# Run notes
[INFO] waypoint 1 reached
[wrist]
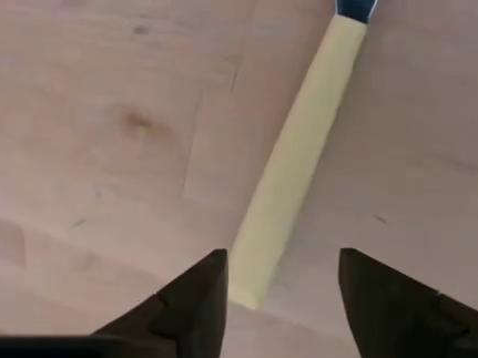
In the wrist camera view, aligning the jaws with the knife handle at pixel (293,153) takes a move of 0.005 metres right and 0.027 metres up.
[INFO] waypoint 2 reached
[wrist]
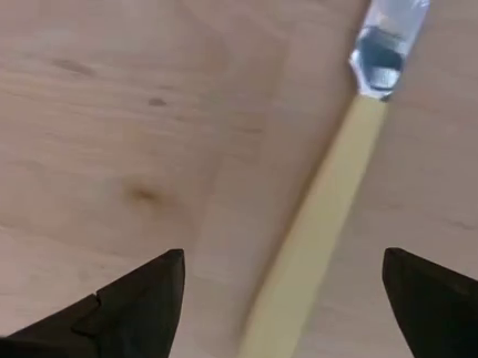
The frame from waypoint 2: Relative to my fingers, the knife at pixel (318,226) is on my right.
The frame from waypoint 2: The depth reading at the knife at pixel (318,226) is 0.133 metres.
